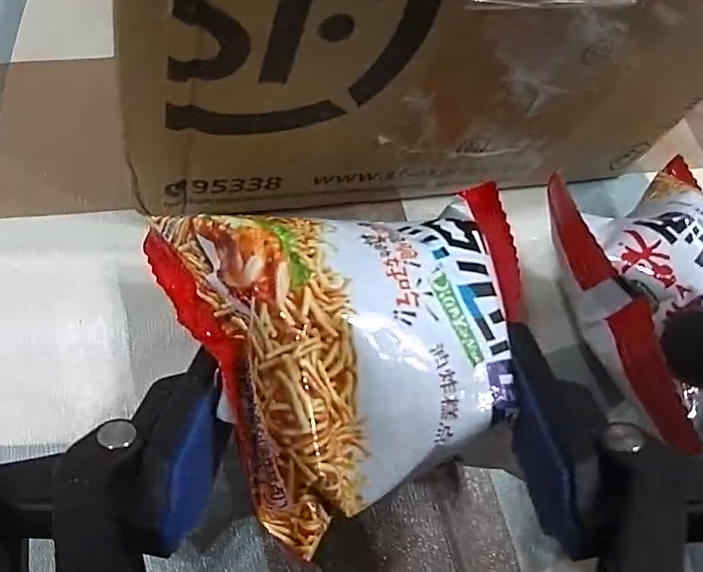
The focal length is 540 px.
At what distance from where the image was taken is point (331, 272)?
0.335 feet

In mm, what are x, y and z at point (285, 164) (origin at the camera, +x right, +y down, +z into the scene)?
(-21, -39, 170)

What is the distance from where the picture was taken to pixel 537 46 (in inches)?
5.52

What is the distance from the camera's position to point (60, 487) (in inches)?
2.69

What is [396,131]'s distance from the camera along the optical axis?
16.7cm

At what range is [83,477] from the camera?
0.233ft

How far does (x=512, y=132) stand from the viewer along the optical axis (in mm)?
186

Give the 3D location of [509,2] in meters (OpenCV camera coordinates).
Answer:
(0.041, -0.072, 0.121)

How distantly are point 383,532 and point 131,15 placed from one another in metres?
0.165

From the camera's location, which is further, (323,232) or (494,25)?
(494,25)

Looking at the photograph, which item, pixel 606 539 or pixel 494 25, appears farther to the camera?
pixel 494 25

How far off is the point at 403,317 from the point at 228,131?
0.264ft

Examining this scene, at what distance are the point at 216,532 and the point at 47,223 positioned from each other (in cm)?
12.3

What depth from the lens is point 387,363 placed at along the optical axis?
9.8cm

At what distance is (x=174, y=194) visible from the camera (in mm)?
171

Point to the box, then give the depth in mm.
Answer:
(386, 63), 134 mm

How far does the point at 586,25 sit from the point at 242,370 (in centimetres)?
13.3

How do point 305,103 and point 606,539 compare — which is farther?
point 305,103
